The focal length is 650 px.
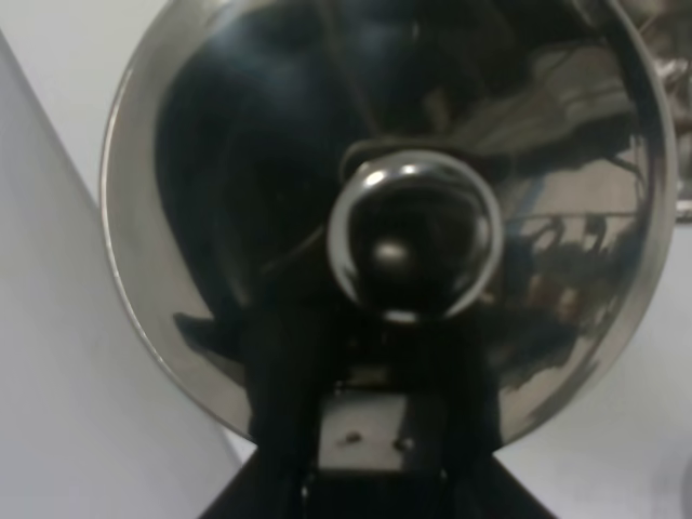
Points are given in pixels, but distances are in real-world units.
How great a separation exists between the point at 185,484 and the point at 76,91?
0.805ft

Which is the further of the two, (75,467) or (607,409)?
(75,467)

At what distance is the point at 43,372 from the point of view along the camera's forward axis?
0.381m

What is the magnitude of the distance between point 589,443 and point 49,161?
345 mm

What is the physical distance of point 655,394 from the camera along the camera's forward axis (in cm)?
24.1

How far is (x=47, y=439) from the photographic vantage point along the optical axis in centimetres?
36.9

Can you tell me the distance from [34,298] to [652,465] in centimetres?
33.7

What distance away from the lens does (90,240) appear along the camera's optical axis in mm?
425

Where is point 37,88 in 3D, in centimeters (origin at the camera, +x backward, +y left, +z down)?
(-38.5, 18.2, -10.1)

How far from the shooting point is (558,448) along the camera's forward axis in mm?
272

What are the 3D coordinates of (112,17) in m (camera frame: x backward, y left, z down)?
(-0.332, 0.119, -0.123)

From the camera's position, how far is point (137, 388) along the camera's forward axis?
41.6cm

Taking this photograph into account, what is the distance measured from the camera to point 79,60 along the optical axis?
357mm

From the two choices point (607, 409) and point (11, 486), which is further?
point (11, 486)

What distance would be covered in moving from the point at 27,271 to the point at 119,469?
0.130m

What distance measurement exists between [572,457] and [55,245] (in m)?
0.320

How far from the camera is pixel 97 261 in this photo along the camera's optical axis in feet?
1.392

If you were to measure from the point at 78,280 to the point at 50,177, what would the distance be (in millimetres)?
66

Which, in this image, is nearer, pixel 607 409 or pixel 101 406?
pixel 607 409

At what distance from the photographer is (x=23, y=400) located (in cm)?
36.8

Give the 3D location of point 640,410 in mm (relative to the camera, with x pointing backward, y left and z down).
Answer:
(-246, -108, 55)
